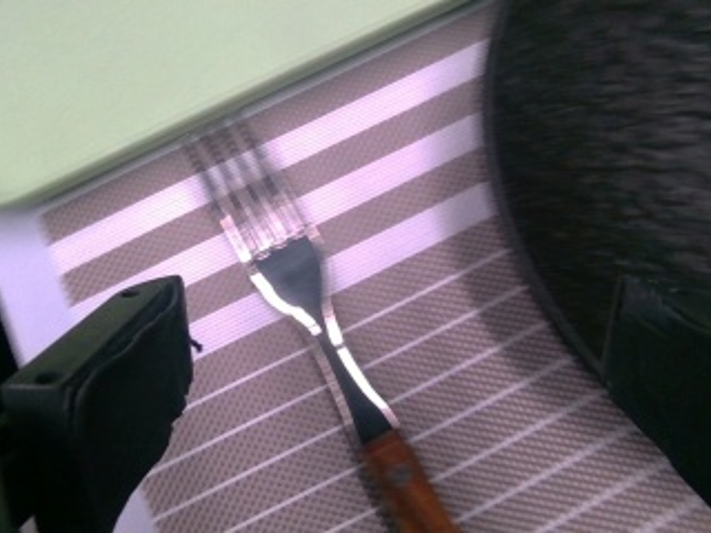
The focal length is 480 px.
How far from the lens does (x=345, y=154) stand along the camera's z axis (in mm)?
162

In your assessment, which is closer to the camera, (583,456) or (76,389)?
(76,389)

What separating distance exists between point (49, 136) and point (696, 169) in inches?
8.26

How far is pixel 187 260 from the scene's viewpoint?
6.24 inches

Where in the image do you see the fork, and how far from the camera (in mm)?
[312, 305], 153 mm

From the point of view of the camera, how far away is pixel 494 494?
0.463ft

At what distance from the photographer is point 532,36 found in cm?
14.7

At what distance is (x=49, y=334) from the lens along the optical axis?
0.157m

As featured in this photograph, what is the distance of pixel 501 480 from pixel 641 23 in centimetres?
15.0

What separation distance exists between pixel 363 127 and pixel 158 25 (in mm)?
81

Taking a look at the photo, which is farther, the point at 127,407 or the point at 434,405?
the point at 434,405

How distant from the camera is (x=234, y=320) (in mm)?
154

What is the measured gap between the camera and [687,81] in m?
0.152

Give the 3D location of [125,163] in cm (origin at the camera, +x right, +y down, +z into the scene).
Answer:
(-7.9, -3.5, 16.4)

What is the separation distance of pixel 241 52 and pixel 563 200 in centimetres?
11.6

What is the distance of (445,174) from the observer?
159 millimetres

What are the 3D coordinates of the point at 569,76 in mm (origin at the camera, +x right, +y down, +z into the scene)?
(66, -59, 148)

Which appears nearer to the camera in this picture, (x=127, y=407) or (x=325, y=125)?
(x=127, y=407)
